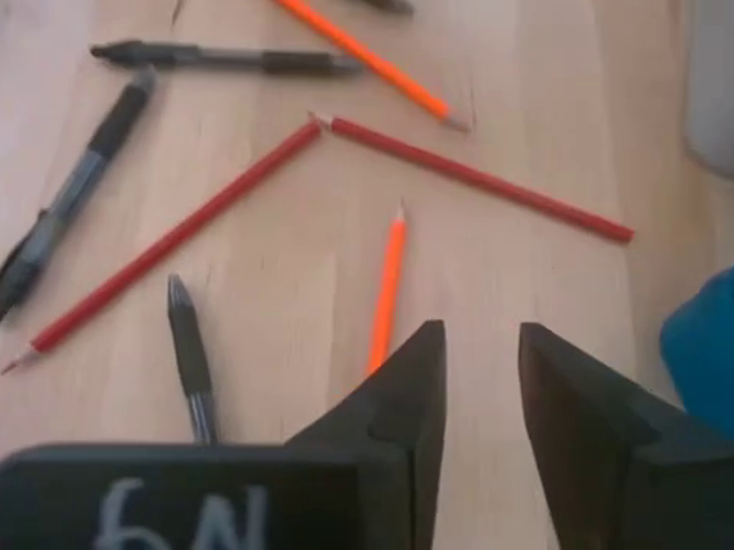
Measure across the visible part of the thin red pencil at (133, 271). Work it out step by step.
Real size ≈ 17.7 cm
Edges: (4, 373), (319, 126)
Size in the image = √((319 - 4)² + (373 - 126)²) = 400 px
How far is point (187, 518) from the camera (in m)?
0.04
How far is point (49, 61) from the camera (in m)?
0.26
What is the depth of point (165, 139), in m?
0.25
